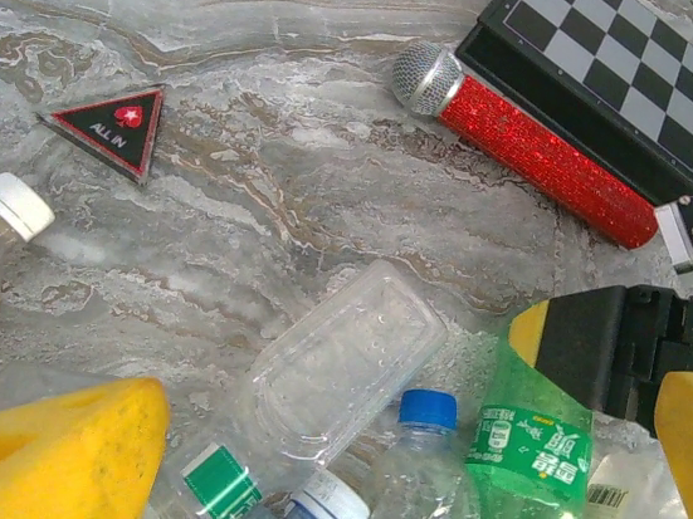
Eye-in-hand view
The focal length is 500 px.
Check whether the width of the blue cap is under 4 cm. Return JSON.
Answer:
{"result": true}
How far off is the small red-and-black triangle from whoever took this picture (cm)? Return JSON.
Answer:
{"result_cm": 27.9}
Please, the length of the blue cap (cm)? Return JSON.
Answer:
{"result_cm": 2.9}
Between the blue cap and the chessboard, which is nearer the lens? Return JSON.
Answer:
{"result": "blue cap"}
